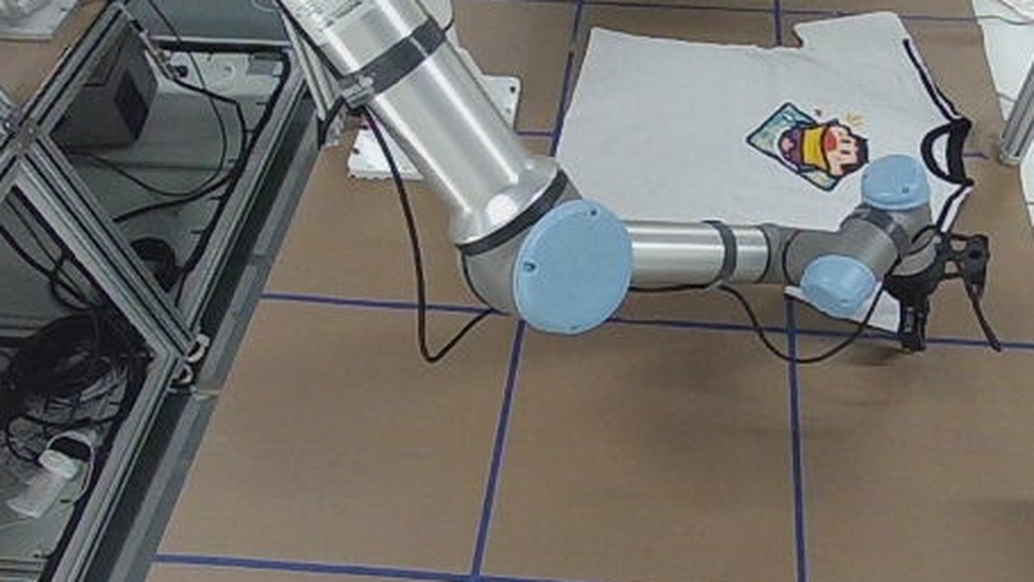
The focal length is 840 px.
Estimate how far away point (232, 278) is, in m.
2.360
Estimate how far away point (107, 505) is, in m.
1.887
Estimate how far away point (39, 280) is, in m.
2.196
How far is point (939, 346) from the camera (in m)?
1.222
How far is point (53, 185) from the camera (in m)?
1.645
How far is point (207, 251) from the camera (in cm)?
226.8
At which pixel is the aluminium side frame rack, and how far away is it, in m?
(76, 239), 1.733 m
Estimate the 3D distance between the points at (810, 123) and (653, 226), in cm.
66.4
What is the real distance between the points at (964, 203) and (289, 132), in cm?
213.8
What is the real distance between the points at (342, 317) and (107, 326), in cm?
117.0
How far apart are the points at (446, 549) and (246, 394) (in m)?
0.380
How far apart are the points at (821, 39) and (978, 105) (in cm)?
32.4
